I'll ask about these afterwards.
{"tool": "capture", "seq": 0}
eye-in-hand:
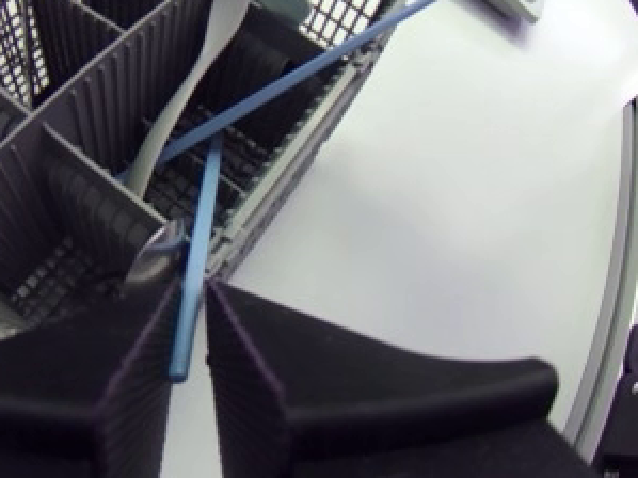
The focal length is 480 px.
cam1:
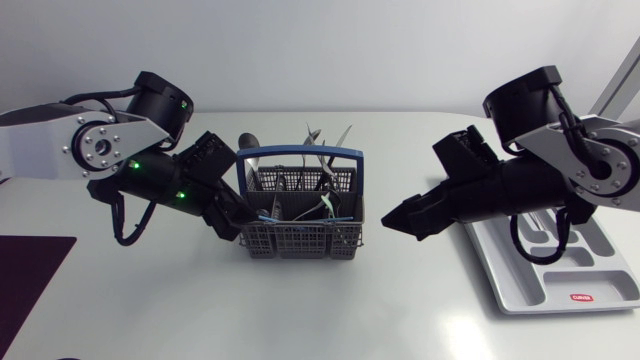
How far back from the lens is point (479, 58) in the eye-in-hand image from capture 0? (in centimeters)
38.9 centimetres from the camera.
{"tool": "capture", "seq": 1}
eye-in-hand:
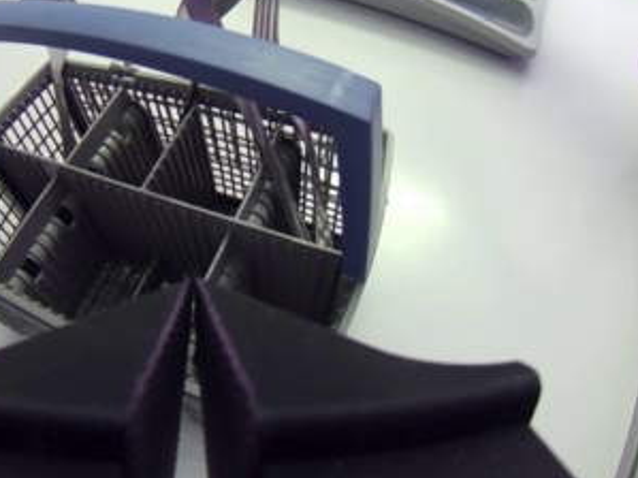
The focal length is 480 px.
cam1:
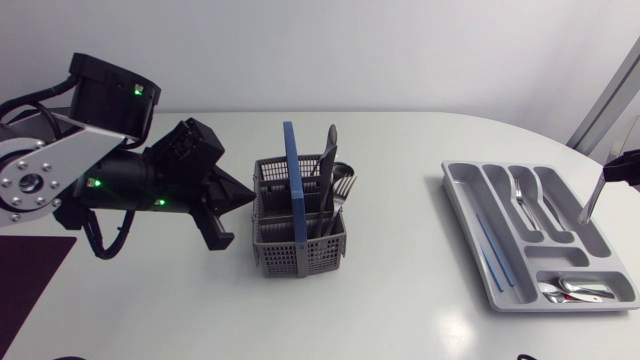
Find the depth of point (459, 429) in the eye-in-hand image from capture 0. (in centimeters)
The depth is 4.6 centimetres.
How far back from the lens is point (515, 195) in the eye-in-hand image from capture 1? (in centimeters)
I'd estimate 36.8 centimetres.
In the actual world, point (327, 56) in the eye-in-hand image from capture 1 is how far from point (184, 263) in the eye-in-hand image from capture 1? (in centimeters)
That's roughly 26.7 centimetres.
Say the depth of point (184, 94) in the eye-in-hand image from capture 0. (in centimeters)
I'd estimate 19.3 centimetres.
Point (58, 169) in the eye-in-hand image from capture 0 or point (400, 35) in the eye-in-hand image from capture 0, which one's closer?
Point (58, 169) in the eye-in-hand image from capture 0 is in front.
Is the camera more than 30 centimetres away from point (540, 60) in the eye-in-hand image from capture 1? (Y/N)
Y.
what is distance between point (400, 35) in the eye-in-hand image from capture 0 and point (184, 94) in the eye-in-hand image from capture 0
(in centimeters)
About 23.7 centimetres, straight-line.
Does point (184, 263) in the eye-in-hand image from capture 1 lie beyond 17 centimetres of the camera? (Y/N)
Y.
